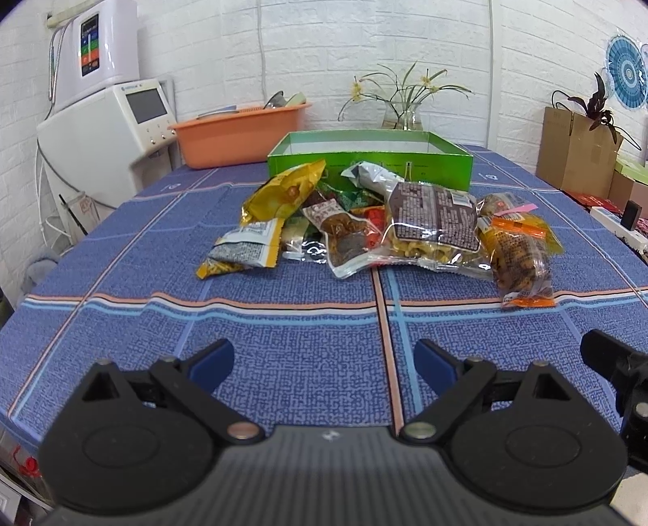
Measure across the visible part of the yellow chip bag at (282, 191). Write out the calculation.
True span ≈ 4.0 cm
Edge pixels: (271, 178), (297, 209)
Span in the image = √((297 − 271)² + (209 − 178)²) = 40 px
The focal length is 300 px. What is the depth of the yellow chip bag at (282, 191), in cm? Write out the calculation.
Depth = focal length × true span / span in the image = 300 × 4.0 / 40 = 30.0 cm
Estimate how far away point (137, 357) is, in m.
0.186
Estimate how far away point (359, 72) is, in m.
0.695
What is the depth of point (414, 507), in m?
0.037
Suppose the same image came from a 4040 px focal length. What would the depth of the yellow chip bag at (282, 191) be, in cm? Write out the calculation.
Depth = focal length × true span / span in the image = 4040 × 4.0 / 40 = 404.0 cm
